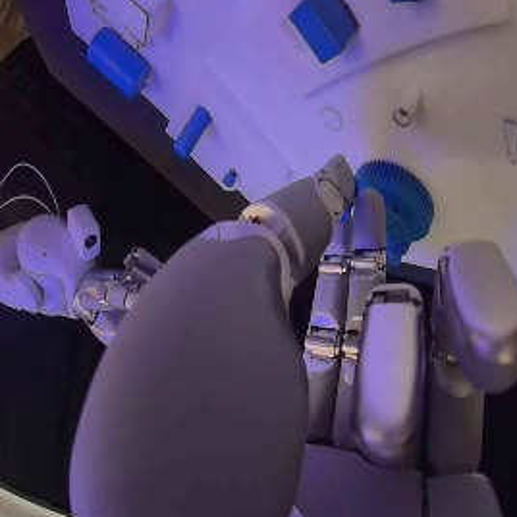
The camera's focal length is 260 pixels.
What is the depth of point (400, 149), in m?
0.135
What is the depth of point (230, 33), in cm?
12.9
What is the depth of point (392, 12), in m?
0.071
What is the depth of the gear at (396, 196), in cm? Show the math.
Physical size ≈ 4.9 cm
Opposite edges: (381, 160), (414, 240)
Size in the image = sqrt((414 - 381)^2 + (240 - 160)^2) = 87 px
Distance from the camera = focal length * physical size / size in the image = 260 * 4.9 / 87 = 14.6 cm
